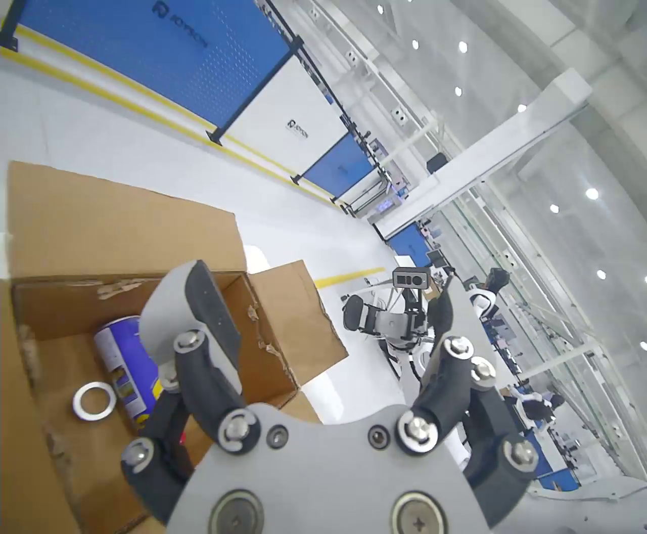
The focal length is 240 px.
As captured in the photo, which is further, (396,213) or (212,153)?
(396,213)

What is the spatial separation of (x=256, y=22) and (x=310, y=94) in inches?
32.82

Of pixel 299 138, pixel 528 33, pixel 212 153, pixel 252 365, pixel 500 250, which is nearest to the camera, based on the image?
pixel 252 365

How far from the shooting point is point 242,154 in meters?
2.65

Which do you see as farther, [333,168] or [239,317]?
[333,168]

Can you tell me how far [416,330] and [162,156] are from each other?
1978mm

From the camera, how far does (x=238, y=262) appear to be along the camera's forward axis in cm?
44.7

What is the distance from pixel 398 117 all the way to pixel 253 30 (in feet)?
16.99

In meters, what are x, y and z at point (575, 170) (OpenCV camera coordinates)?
(4.739, -1.869, 4.258)

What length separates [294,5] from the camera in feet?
15.71

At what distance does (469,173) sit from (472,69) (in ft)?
7.82

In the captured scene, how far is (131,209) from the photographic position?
29.9 centimetres

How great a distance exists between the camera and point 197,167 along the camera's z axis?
1887mm

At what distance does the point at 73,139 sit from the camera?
112.6cm

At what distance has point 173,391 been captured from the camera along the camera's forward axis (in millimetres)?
78

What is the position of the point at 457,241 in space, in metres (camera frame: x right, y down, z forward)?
(3.647, -0.731, 6.777)

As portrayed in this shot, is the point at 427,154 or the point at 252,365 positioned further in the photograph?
the point at 427,154

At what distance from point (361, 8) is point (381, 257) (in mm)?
5684

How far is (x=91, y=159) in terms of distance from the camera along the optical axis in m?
1.16

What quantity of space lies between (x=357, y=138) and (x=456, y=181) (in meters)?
2.95

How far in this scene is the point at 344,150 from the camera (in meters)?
3.44

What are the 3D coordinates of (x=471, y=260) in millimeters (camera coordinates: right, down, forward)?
(3993, -186, 6694)

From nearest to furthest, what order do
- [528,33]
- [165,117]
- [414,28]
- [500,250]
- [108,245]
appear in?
[108,245], [165,117], [528,33], [414,28], [500,250]
